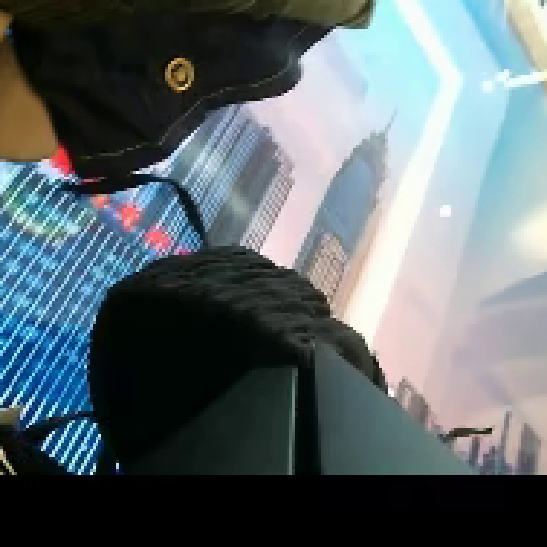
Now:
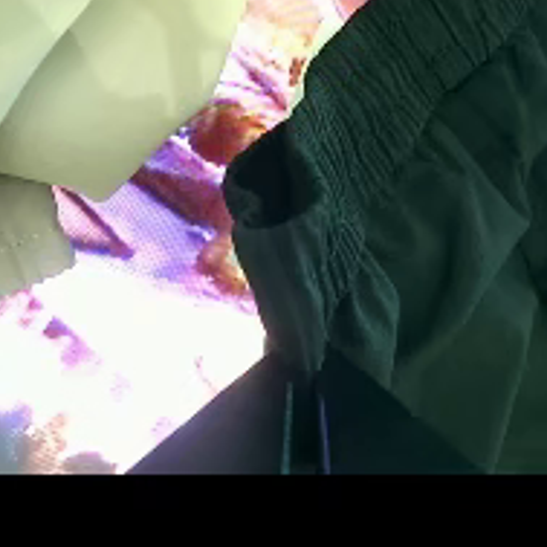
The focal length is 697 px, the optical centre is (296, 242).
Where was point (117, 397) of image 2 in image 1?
out of view
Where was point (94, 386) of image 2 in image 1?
out of view
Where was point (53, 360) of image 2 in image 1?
out of view
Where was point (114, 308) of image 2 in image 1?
out of view
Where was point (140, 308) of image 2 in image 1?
out of view
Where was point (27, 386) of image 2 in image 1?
out of view
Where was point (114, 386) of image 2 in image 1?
out of view
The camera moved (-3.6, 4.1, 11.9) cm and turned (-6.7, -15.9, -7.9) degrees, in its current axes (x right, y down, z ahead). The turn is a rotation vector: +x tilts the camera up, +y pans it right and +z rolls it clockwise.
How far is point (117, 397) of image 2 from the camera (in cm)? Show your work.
Same point in image 1: out of view, so can't triangulate
Depth ≈ 23.3 cm
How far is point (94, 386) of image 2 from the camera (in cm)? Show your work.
Same point in image 1: out of view, so can't triangulate
Depth ≈ 22.9 cm
